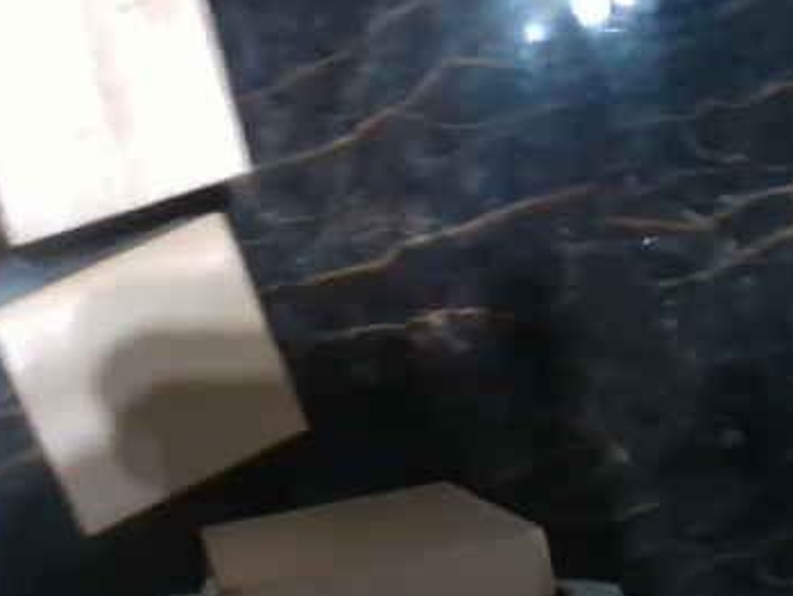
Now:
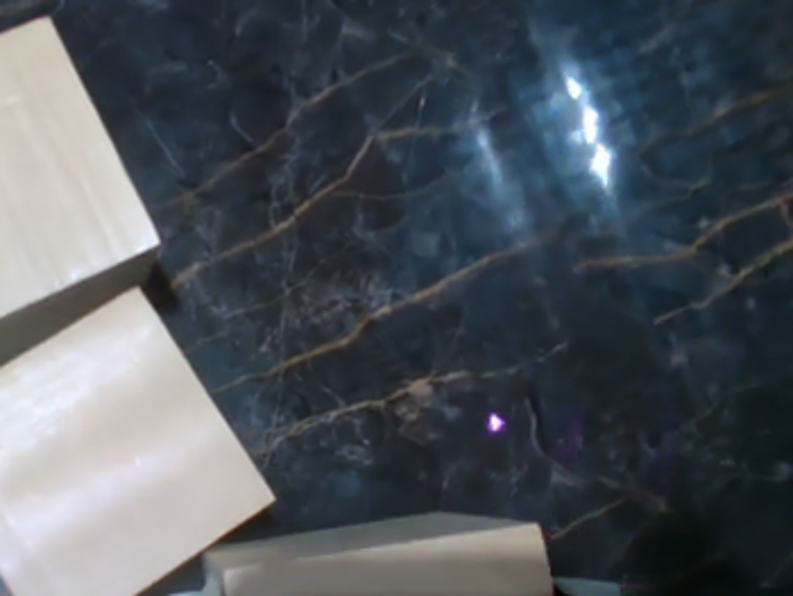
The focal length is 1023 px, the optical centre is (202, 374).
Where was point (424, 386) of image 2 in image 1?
[441, 317]
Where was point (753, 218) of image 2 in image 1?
[770, 200]
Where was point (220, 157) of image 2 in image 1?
[297, 58]
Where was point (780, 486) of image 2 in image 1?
[724, 449]
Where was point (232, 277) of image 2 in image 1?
[285, 185]
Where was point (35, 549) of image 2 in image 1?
[87, 442]
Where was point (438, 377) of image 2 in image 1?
[454, 310]
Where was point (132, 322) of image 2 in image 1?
[209, 246]
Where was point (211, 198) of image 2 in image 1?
[282, 100]
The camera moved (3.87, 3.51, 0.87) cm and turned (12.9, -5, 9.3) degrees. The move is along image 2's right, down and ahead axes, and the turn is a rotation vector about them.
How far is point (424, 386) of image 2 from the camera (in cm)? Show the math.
Match in image 1: (441, 317)
Lens distortion: small
With the camera's turn undone = (441, 317) rotated by (-12.9, 5, -9.3) degrees = (546, 503)
Parallax in x = 546 − 424 = 122 px
Pixels from centre = 546 − 202 = 344 px
Depth = (focal length × move right − pixels from centre × move ahead) / parallax = (1023 × 3.87 − 344 × 0.87) / 122 = (3959.01 − 299.28) / 122 = 3659.73 / 122 = 30.0 cm
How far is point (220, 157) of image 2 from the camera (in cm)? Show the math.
Match in image 1: (297, 58)
Lens distortion: small
With the camera's turn undone = (297, 58) rotated by (-12.9, 5, -9.3) degrees = (349, 277)
Parallax in x = 349 − 220 = 129 px
Pixels from centre = 349 − 202 = 147 px
Depth = (focal length × move right − pixels from centre × move ahead) / parallax = (1023 × 3.87 − 147 × 0.87) / 129 = (3959.01 − 127.89) / 129 = 3831.12 / 129 = 29.7 cm
